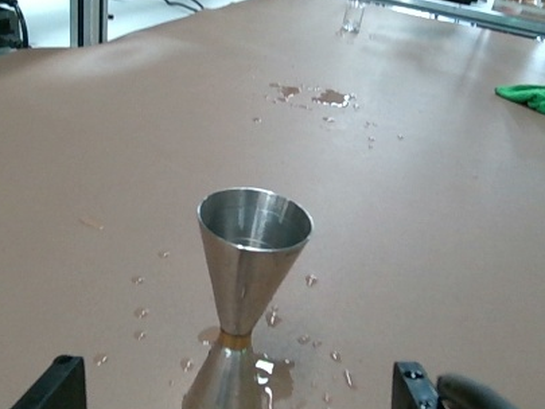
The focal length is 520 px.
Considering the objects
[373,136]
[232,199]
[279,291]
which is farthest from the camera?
[373,136]

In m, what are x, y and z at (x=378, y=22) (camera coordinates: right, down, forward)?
(0.293, -0.503, 1.423)

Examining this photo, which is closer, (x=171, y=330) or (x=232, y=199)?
(x=232, y=199)

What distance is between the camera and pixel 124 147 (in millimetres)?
507

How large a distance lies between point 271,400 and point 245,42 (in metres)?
0.80

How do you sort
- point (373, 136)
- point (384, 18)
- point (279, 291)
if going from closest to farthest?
point (279, 291) → point (373, 136) → point (384, 18)

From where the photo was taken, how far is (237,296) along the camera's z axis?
21.2cm

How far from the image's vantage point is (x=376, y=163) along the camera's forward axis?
0.58 m

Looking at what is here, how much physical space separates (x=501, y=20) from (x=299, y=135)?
1909 mm

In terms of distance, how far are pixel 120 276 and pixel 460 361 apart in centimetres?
22.4

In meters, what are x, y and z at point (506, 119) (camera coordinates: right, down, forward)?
(0.365, -0.134, 0.808)

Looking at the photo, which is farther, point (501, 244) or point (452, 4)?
point (452, 4)

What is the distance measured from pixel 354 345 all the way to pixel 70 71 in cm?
52.4

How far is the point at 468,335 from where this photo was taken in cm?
35.0

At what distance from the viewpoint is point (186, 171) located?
1.587ft

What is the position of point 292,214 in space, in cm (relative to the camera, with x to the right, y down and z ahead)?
(0.9, 0.4, 22.3)

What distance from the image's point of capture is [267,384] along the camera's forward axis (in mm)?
288

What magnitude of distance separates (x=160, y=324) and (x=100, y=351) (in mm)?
38

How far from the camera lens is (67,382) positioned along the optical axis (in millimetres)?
139

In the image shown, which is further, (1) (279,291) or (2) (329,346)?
(1) (279,291)

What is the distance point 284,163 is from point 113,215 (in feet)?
0.65

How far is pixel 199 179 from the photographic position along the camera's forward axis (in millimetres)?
475

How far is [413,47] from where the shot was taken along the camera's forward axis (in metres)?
1.19
